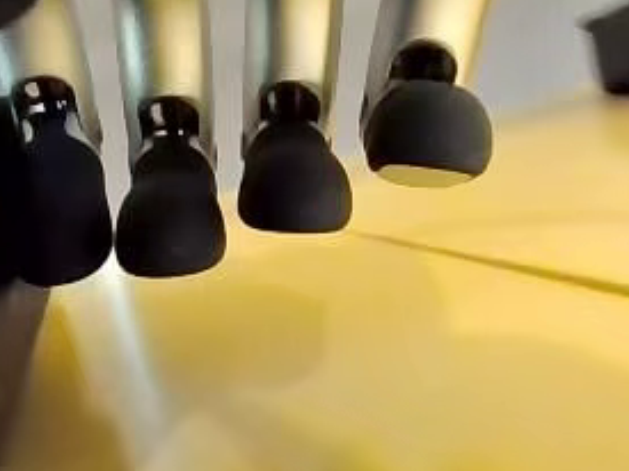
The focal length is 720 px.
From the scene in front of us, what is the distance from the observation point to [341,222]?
0.129 m

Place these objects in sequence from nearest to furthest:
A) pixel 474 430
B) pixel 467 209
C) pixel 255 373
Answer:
1. pixel 474 430
2. pixel 255 373
3. pixel 467 209

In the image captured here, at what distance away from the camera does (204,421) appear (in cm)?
13.0

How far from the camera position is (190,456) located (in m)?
0.119

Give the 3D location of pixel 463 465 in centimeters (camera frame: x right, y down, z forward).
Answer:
(2.1, 3.2, 10.4)

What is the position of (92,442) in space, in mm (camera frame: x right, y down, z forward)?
(-41, 38, 129)

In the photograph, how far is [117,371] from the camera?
163 millimetres

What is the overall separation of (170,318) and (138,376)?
39 millimetres

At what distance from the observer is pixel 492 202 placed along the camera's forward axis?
24.2 centimetres

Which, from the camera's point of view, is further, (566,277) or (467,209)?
(467,209)

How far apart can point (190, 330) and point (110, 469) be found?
2.58 inches

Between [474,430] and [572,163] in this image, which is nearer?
[474,430]

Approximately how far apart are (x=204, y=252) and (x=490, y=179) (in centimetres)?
17.4

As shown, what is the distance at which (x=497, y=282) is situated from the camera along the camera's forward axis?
170 millimetres

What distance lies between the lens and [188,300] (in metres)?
0.207

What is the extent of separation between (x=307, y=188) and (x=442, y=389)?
42mm

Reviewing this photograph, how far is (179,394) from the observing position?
5.65 inches

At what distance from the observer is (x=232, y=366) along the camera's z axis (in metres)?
0.153

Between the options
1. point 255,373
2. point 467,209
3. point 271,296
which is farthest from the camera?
point 467,209

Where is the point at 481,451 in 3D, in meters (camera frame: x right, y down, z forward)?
(0.024, 0.031, 0.106)

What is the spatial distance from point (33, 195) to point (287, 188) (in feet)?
0.139

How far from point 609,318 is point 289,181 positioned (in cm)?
6.6

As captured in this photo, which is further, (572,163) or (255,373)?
(572,163)
